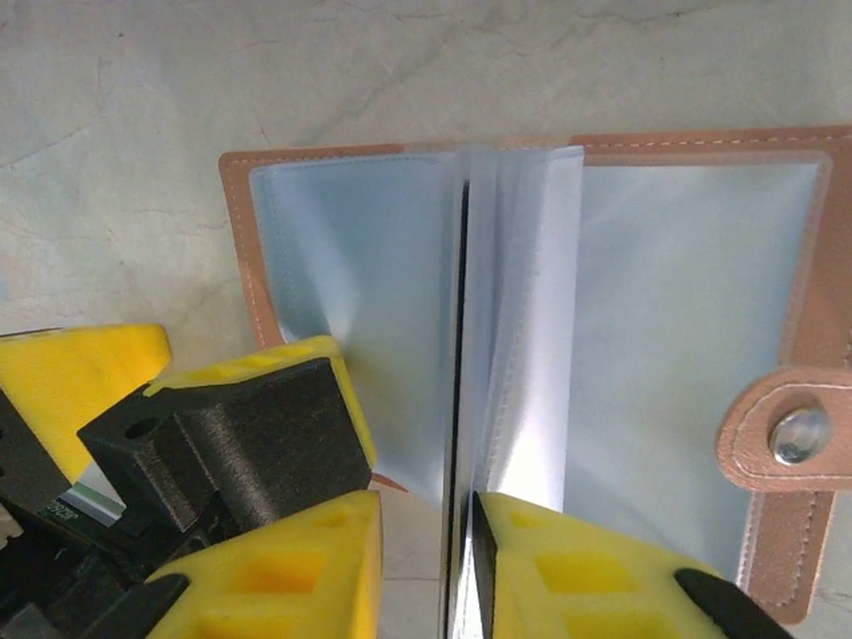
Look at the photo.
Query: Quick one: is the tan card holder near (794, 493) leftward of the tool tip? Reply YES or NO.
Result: NO.
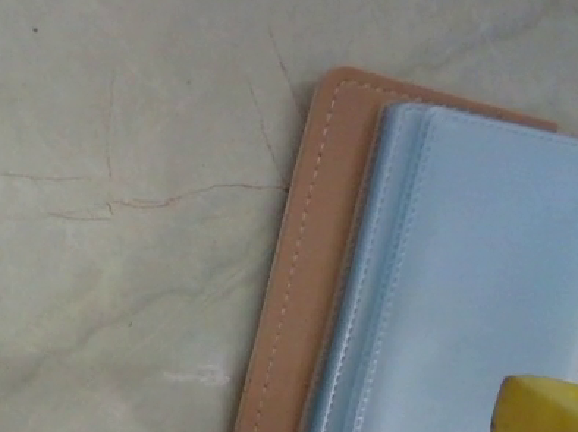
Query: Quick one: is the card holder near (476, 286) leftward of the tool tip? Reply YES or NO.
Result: NO.
